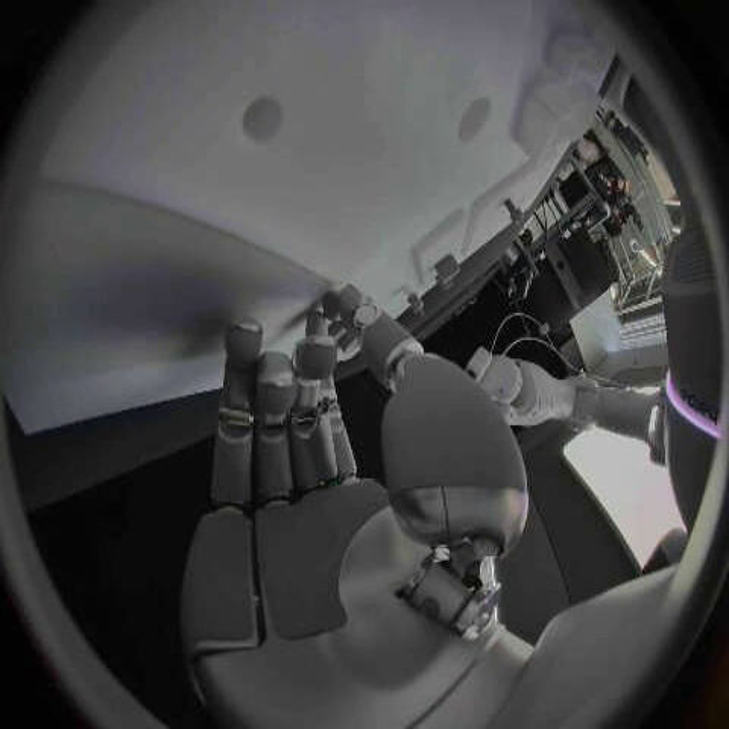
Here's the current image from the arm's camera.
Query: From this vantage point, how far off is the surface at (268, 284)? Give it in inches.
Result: 3.5in.
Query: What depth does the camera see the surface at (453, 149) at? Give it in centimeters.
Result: 7.4cm.
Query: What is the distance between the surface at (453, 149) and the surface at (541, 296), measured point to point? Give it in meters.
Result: 1.227m.
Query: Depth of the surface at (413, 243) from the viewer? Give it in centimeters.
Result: 14.5cm.
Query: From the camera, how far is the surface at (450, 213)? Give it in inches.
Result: 5.3in.
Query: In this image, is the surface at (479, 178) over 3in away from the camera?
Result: Yes.
